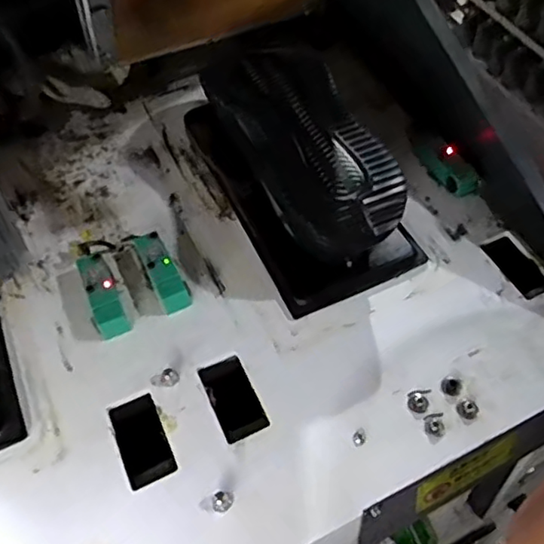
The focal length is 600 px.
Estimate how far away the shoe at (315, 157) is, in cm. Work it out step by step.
Opposite edges: (250, 55), (370, 250)
Physical span across the view ≈ 23.2 cm
Apparent span = √((370 - 250)² + (250 - 55)²) = 229 px
Depth = focal length · physical span / apparent span = 600 · 23.2 / 229 = 60.8 cm
